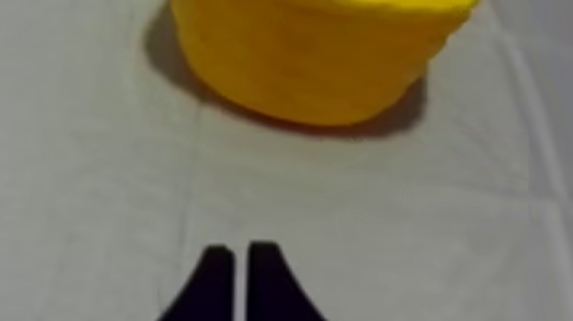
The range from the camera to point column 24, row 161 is 30.4 cm.
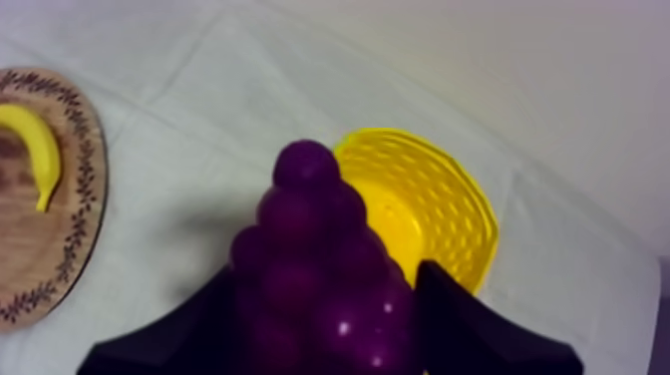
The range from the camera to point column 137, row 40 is 40.5 cm.
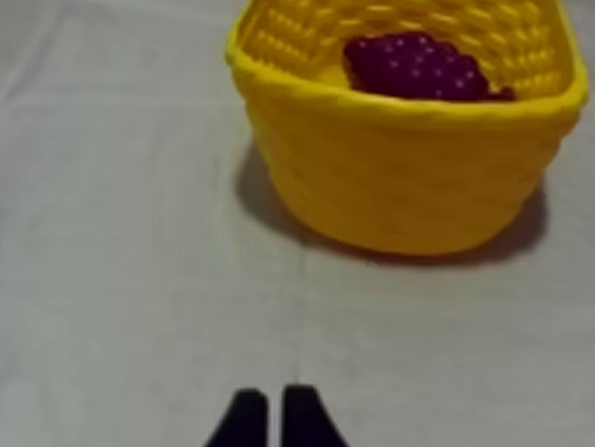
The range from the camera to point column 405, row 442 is 27.8 cm.
